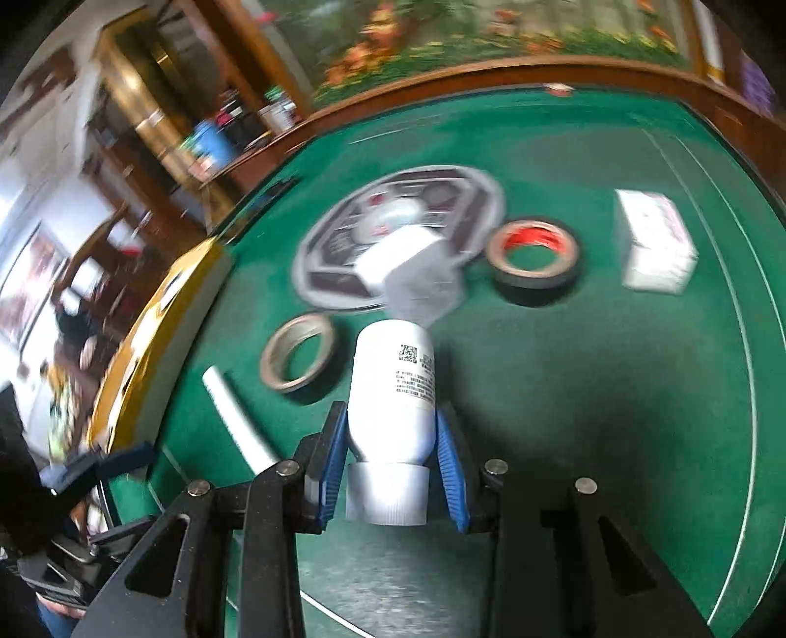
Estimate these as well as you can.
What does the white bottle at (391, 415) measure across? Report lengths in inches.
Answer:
1.2 in.
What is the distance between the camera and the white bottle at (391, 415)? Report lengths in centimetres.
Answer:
10.2 cm.
